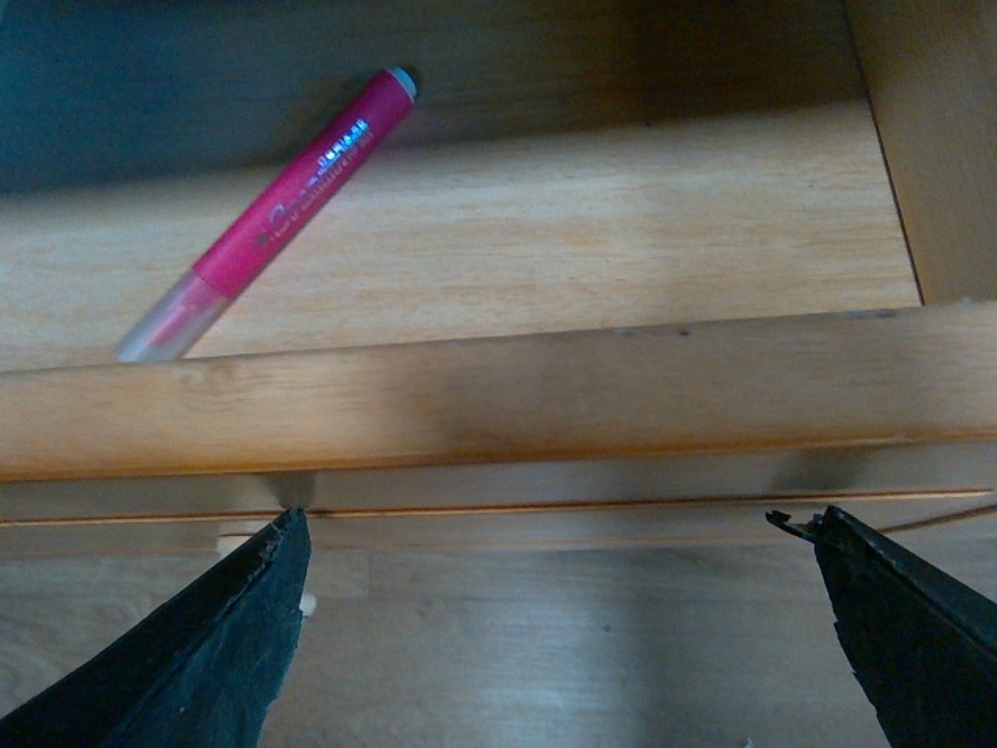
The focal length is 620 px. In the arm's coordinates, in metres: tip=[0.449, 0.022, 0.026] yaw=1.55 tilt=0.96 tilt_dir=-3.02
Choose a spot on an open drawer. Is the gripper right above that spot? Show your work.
Open drawer: at (468, 407)
Where the gripper would land: (548, 520)
Gap right in the image ≈ -0.005 m
Gap up in the image ≈ 0.006 m
Image right, in the arm's axes = (cos(yaw), sin(yaw)) = (cos(1.55), sin(1.55)) = (0.021, 1.000)
Image up, in the arm's axes = (-sin(yaw), cos(yaw)) = (-1.000, 0.021)
Move = gap right × image right + gap up × image up = -0.005 × (0.021, 1.000) + 0.006 × (-1.000, 0.021) = (-0.006, -0.005) m
Goal = tip + move = (0.449, 0.022) + (-0.006, -0.005) = (0.443, 0.017) m
Distance to move = √((-0.006)² + (-0.005)²) = 0.008 m
Lined up (within 0.02 m)? 0.008 < 0.02, so yes
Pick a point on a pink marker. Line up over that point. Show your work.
Pink marker: at (274, 217)
Where the gripper would land: (548, 520)
Gap right in the image ≈ -0.088 m
Gap up in the image ≈ 0.105 m
Image right, in the arm's axes = (cos(yaw), sin(yaw)) = (cos(1.55), sin(1.55)) = (0.021, 1.000)
Image up, in the arm's axes = (-sin(yaw), cos(yaw)) = (-1.000, 0.021)
Move = gap right × image right + gap up × image up = -0.088 × (0.021, 1.000) + 0.105 × (-1.000, 0.021) = (-0.107, -0.086) m
Goal = tip + move = (0.449, 0.022) + (-0.107, -0.086) = (0.342, -0.064) m
Distance to move = √((-0.107)² + (-0.086)²) = 0.137 m
Lined up to begin with (within 0.02 m)? 0.137 ≥ 0.02, so no
